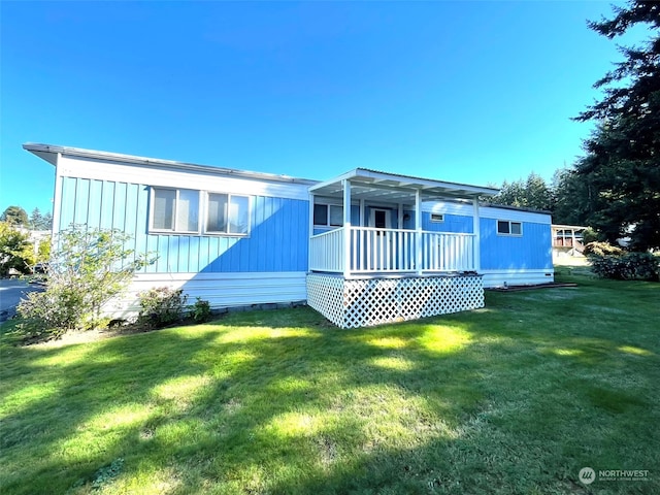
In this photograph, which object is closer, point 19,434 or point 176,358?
point 19,434

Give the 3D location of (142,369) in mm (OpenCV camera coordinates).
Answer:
(-2574, 1681, 4297)

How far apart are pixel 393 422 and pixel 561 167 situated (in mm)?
52193

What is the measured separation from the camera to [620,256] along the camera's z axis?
52.1 feet

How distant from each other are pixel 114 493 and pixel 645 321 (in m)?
9.24

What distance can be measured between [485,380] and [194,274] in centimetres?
655

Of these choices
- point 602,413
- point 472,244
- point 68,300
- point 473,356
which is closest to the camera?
point 602,413

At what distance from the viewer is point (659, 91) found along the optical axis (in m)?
12.2

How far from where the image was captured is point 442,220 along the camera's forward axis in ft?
37.6

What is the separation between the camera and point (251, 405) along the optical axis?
10.8ft

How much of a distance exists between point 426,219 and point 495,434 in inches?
355

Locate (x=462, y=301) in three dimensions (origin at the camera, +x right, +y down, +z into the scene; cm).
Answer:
(334, 136, 788)

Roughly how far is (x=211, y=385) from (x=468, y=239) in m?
7.23

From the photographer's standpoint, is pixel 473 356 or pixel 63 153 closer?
pixel 473 356

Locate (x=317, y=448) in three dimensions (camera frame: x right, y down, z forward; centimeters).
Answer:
(-10, 163, 254)

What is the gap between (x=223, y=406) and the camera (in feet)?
10.8

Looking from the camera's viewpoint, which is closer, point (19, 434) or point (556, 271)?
point (19, 434)

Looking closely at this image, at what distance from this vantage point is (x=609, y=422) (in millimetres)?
2826

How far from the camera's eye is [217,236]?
789cm

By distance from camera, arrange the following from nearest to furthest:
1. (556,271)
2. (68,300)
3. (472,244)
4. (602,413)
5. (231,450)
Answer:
(231,450) < (602,413) < (68,300) < (472,244) < (556,271)

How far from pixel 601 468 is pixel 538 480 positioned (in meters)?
0.51

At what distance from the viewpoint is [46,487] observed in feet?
7.14

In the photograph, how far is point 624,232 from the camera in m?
17.7
